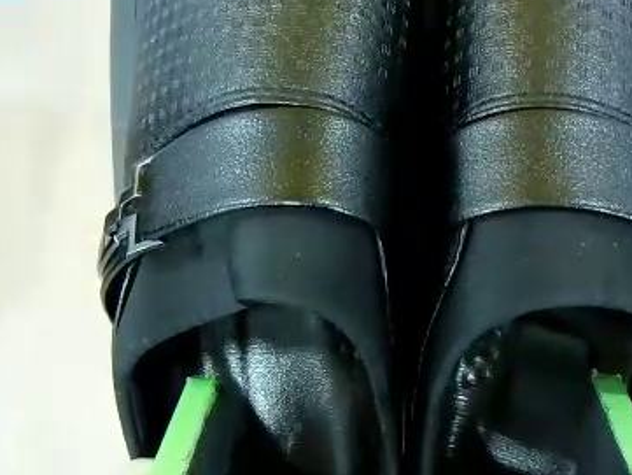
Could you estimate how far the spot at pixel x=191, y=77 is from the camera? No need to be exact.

4 inches

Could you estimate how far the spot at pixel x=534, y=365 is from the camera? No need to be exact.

4 inches

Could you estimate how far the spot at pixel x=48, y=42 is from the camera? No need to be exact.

13 inches

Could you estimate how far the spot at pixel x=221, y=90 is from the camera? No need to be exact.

4 inches

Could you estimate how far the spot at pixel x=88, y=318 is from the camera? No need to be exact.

12 inches

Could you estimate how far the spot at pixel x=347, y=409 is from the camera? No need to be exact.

4 inches

